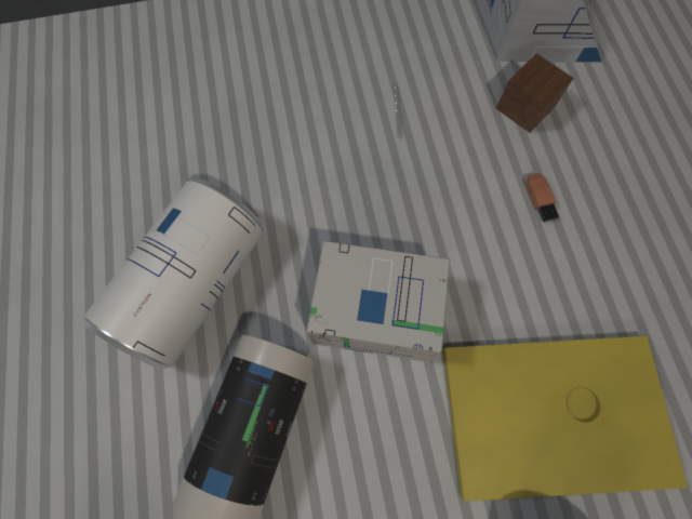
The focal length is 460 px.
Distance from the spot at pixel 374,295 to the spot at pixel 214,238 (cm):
11.3
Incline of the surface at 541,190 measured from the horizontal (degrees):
1
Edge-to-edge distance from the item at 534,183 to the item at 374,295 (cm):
10.0
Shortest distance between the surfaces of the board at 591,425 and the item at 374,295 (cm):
0.9
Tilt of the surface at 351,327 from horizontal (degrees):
0
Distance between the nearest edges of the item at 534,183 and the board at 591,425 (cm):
9.5
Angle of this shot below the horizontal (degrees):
71
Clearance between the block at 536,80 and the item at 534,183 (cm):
4.3
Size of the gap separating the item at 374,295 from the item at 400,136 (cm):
12.3
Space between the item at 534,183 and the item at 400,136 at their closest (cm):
11.0
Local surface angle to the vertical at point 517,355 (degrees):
90
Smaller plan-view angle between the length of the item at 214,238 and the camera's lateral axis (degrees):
60
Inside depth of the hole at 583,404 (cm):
0.4
